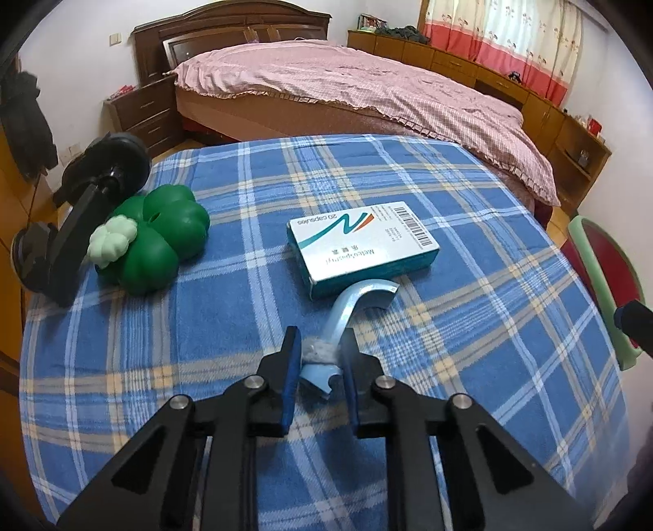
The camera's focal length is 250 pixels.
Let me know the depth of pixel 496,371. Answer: Maybe 12.1 cm.
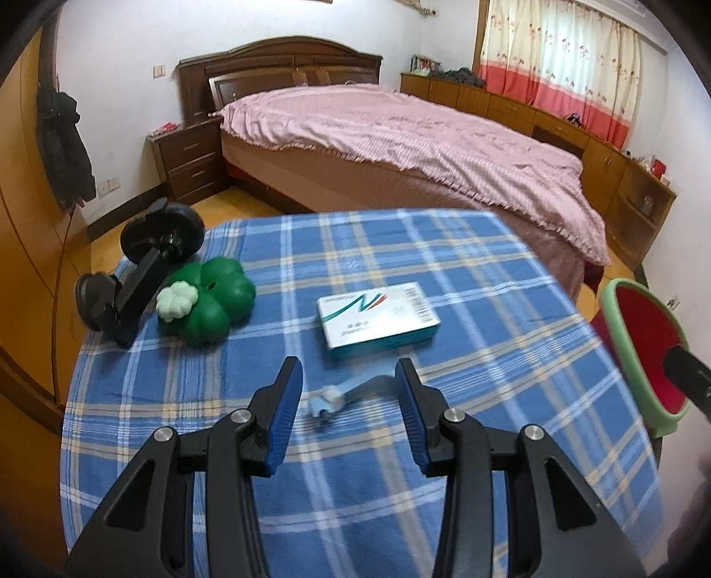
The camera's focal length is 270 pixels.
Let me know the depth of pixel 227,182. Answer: Maybe 157.2 cm.
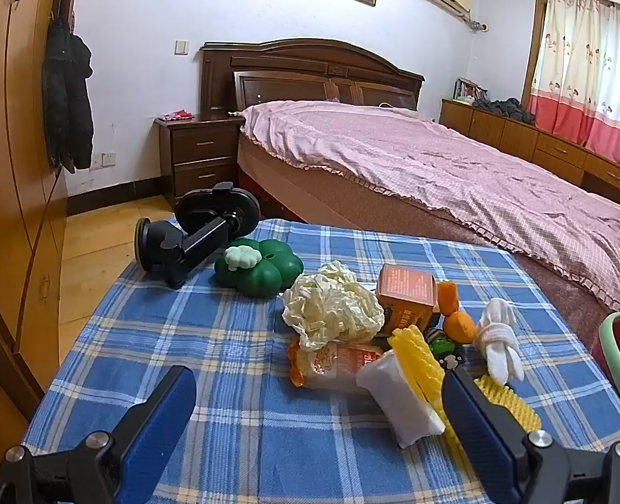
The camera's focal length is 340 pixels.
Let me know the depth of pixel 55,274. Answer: Maybe 105.7 cm.
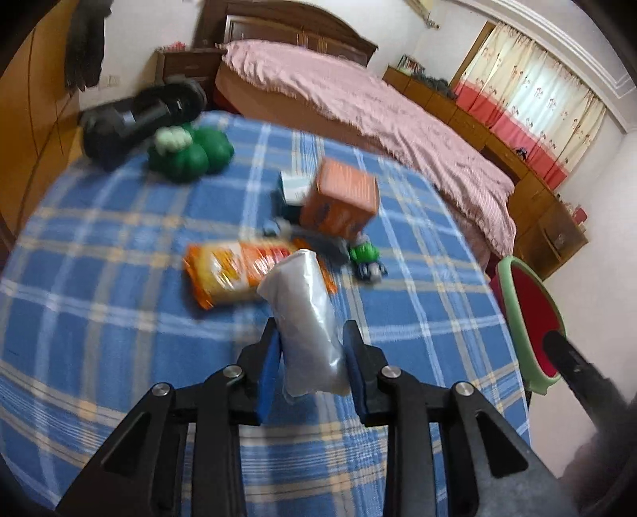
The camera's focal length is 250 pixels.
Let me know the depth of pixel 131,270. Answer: Maybe 13.9 cm.
